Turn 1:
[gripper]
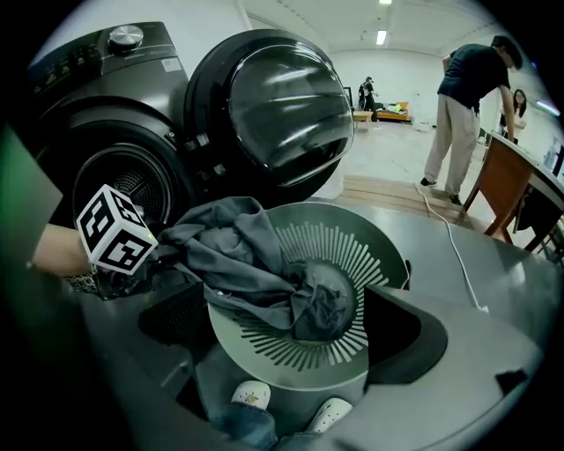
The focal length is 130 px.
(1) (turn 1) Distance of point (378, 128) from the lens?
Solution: I'd say 106.7 in.
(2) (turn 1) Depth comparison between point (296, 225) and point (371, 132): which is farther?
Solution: Looks like point (371, 132).
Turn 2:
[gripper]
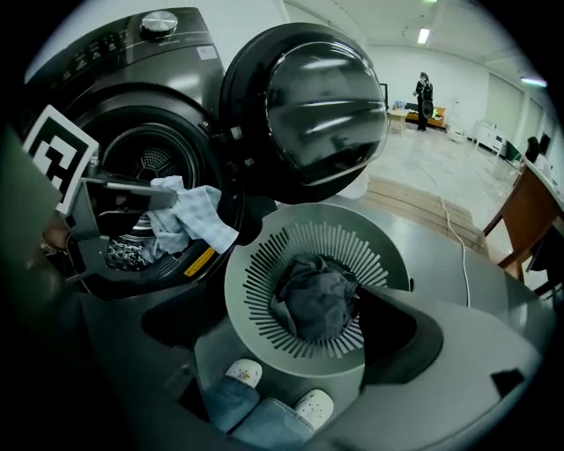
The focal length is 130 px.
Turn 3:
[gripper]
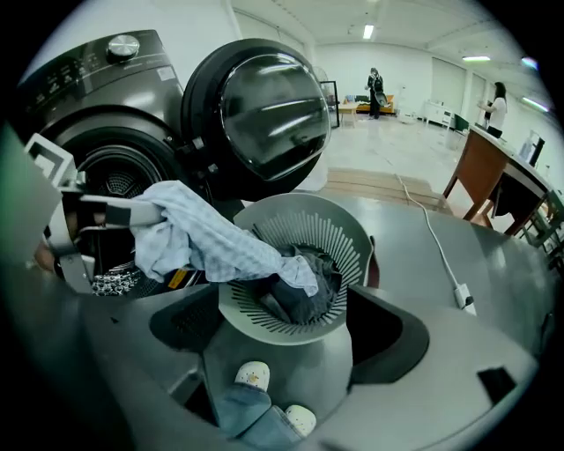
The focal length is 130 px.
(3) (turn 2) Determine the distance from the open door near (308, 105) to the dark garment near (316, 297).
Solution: Estimated: 16.4 in.
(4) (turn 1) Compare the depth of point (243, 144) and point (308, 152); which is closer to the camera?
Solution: I'd say point (243, 144).
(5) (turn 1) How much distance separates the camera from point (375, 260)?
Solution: 9.3 in or so.
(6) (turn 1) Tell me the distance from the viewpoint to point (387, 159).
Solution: It's about 57.5 in away.
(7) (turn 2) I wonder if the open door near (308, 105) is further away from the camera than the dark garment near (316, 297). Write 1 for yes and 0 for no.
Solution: 0
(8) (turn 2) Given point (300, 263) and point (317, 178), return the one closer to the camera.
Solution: Point (317, 178) is the nearer one.
